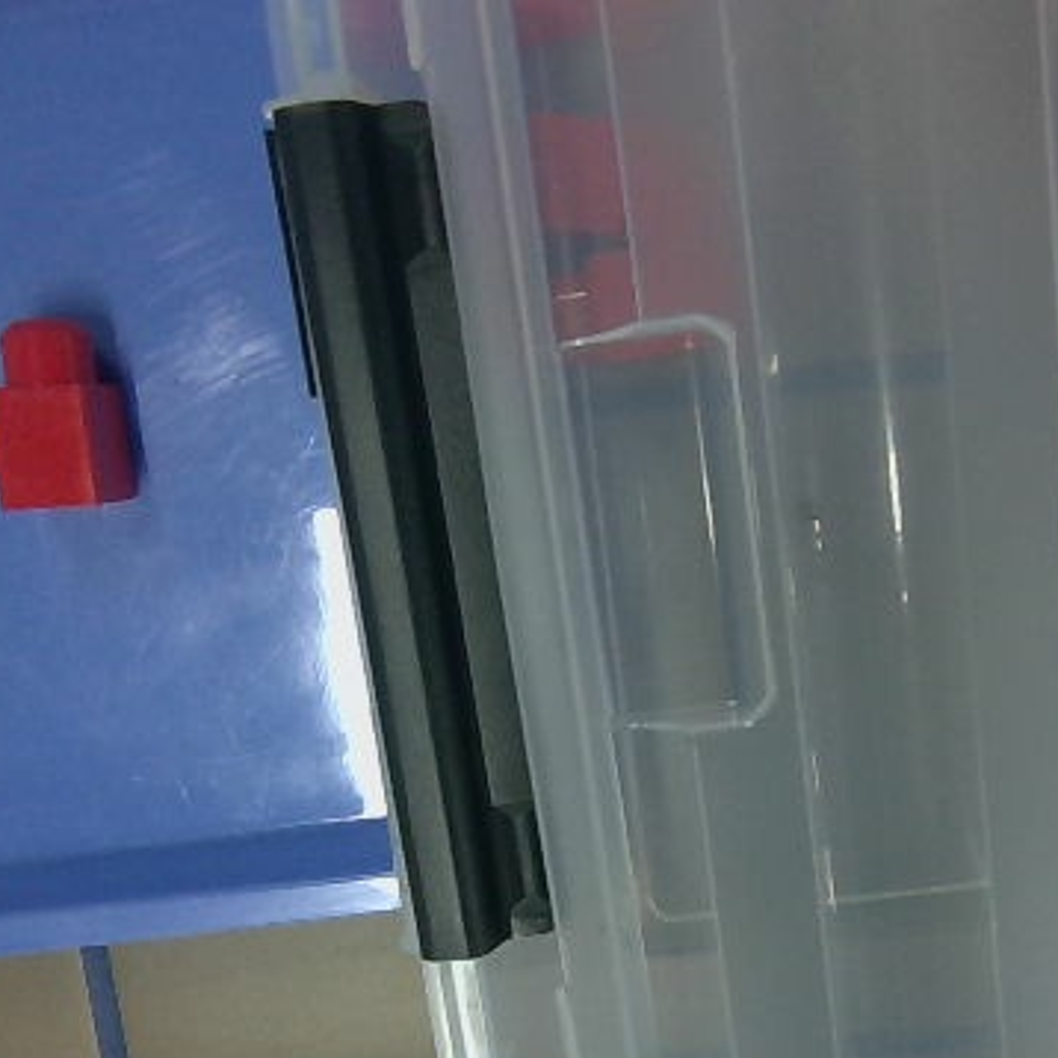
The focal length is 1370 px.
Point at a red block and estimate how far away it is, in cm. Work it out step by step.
Location: (54, 421)
Edges: (41, 321), (69, 505)
Apparent span = √((69 − 41)² + (505 − 321)²) = 186 px
Physical span ≈ 5.6 cm
Distance from the camera = focal length × physical span ÷ apparent span = 1370 × 5.6 ÷ 186 = 41.2 cm
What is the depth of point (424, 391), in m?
0.275
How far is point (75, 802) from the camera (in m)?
0.470
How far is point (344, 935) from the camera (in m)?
0.482
